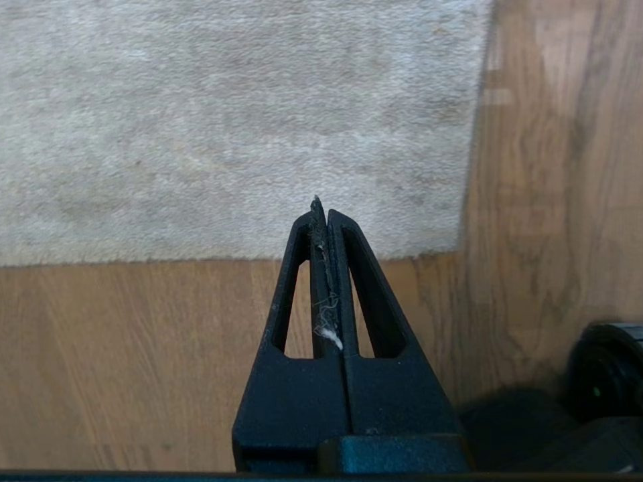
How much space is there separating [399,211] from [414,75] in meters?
0.128

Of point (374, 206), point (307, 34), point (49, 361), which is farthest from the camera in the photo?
point (49, 361)

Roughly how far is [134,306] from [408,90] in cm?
38.7

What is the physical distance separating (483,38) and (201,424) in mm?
554

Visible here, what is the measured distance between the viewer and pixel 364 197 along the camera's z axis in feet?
1.447

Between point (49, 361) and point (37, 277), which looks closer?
point (37, 277)

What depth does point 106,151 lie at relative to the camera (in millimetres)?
430

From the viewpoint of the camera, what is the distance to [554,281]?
1.667 feet

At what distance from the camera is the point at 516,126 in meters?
0.446

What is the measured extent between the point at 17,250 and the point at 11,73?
0.632 ft

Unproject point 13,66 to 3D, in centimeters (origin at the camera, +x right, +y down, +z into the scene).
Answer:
(-29.9, -17.0, 39.8)

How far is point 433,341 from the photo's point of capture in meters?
0.534

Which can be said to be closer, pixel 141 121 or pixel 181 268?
pixel 141 121

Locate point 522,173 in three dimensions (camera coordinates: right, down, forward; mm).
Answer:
(205, -69, 463)

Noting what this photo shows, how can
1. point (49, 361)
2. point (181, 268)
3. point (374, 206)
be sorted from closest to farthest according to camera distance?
point (374, 206) < point (181, 268) < point (49, 361)

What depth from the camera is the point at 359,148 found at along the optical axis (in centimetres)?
43.0

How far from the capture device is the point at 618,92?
0.436m

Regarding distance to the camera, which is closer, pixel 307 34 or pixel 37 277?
pixel 307 34

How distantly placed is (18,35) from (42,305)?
0.302m

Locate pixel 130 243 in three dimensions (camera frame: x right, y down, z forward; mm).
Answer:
(-212, 3, 466)

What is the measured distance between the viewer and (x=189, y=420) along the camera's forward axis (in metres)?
0.566

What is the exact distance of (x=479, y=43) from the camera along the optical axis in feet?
1.326

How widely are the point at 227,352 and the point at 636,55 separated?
1.715 feet
